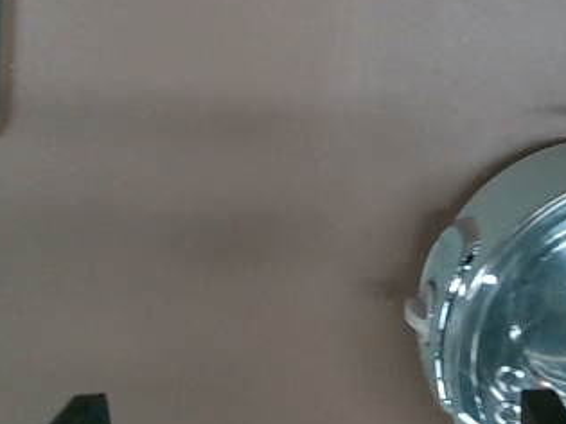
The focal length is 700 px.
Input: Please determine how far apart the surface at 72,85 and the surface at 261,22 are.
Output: Somewhere around 15.0 cm.
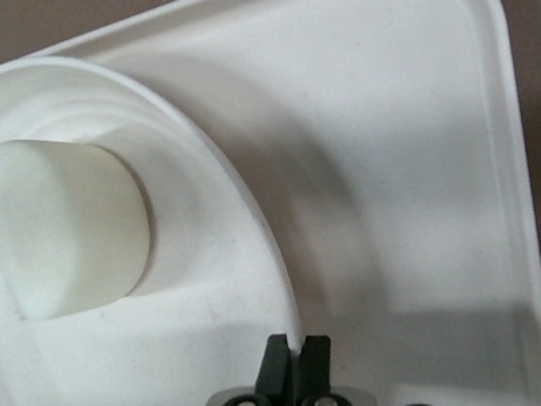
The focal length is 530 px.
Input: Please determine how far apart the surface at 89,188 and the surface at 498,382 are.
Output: Somewhere around 14.4 cm.
